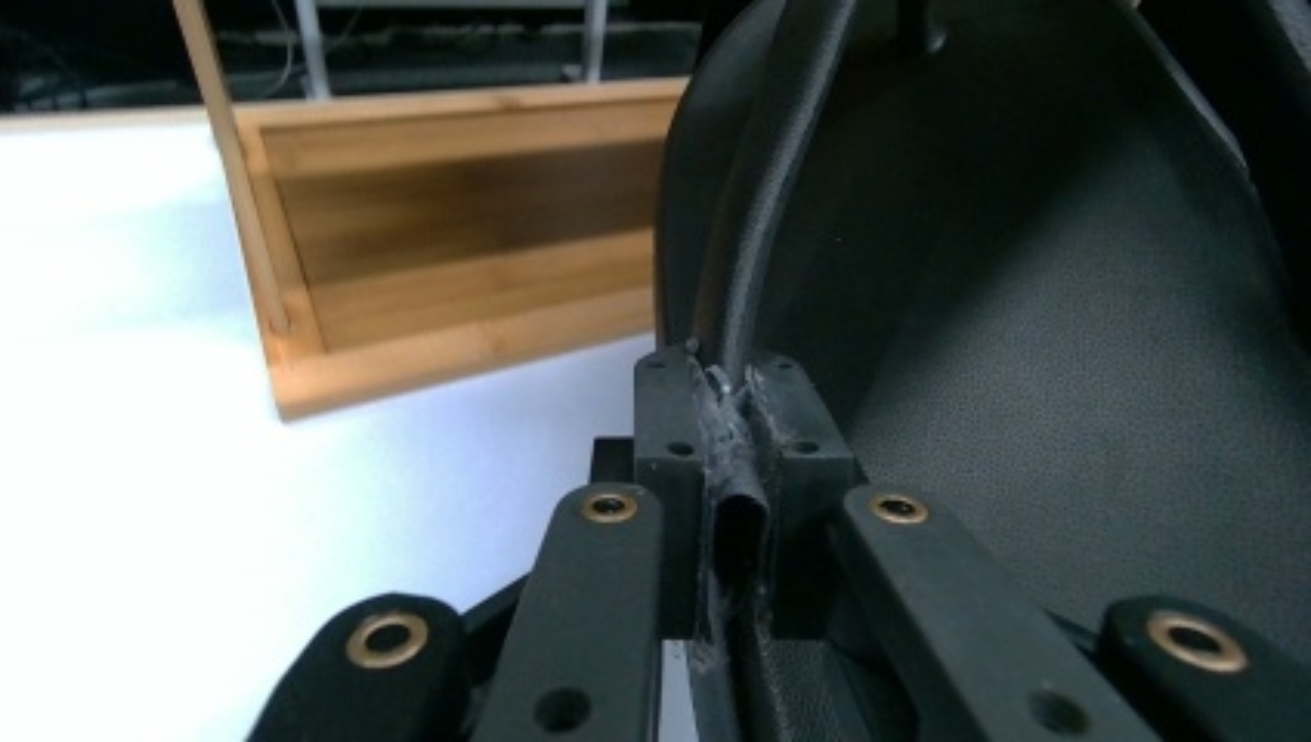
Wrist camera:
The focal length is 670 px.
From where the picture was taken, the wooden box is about thirty centimetres away.
